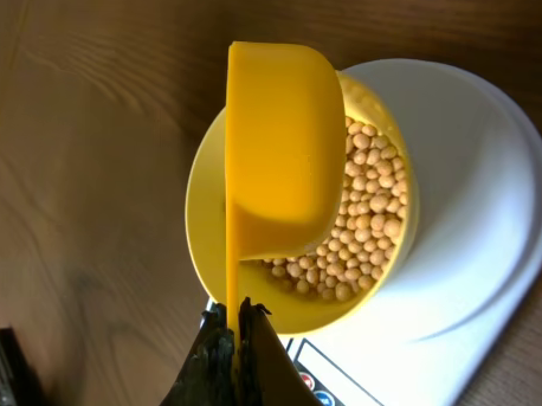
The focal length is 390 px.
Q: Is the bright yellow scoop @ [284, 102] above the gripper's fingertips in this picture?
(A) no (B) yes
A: (B)
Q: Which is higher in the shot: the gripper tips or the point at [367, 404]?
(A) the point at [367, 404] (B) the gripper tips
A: (B)
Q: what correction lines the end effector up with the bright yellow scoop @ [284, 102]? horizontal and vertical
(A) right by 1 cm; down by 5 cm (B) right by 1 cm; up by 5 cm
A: (B)
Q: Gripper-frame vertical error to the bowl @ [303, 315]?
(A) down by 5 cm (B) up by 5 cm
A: (A)
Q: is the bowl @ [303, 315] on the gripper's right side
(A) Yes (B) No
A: (A)
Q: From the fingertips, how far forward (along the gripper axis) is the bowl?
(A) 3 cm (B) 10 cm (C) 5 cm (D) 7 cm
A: (D)
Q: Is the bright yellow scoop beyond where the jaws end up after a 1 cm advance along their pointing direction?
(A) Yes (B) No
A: (A)
